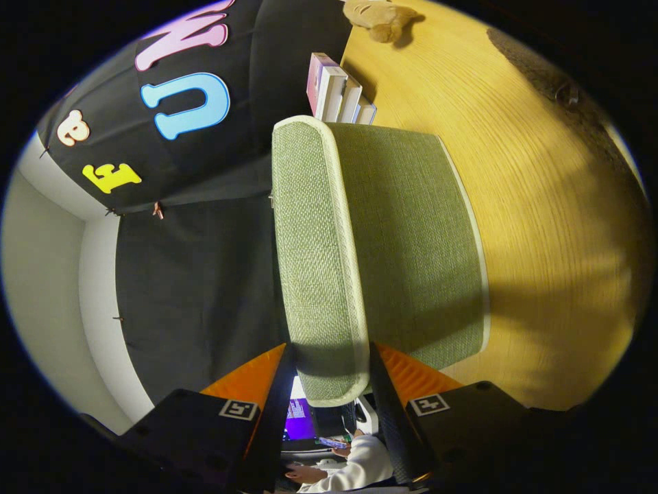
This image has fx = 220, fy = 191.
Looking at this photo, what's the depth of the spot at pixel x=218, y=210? Close to 1.053 m.
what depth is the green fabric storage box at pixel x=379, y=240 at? 0.161 m from the camera.
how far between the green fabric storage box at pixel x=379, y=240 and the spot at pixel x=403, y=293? Roughly 0.049 m.
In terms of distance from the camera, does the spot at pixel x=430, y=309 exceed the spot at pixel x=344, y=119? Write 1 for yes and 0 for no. 0
